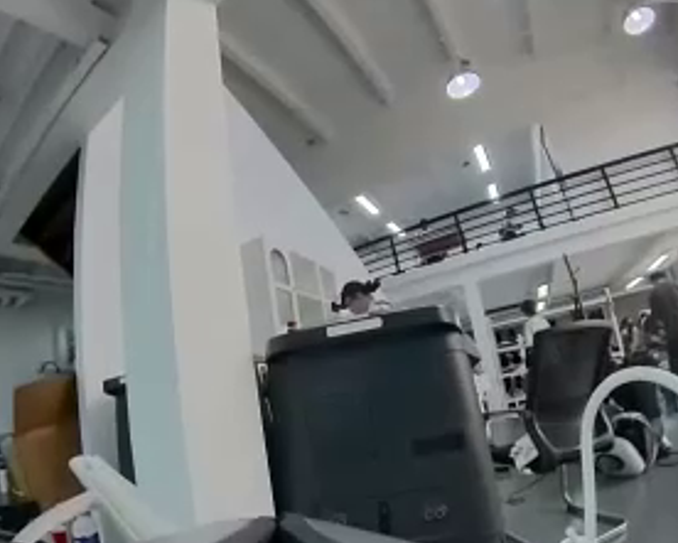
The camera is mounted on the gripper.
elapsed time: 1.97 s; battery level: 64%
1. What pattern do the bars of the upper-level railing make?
Parallel lines crossed by evenly spaced posts
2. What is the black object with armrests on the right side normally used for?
It is normally used for sitting on.
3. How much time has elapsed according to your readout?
1.97 s
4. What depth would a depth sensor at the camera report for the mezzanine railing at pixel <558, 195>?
Estimated at 5.46 m.
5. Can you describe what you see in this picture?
A tilted view of a large indoor space shows a big dark bin beside a pale pillar, with an office chair, some people and an upper level with a railing behind.
